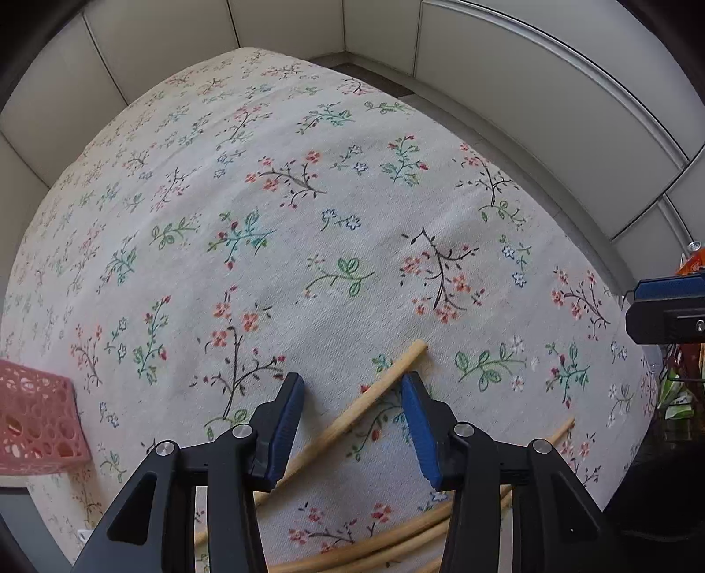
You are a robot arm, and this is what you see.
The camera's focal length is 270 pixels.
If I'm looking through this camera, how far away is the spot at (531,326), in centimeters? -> about 13.2 cm
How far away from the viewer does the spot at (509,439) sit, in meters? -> about 0.114 m
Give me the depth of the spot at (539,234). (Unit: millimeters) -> about 149 mm
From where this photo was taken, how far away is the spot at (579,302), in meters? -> about 0.135 m
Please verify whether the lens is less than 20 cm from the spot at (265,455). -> yes
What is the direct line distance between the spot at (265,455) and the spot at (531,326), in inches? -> about 5.8 in
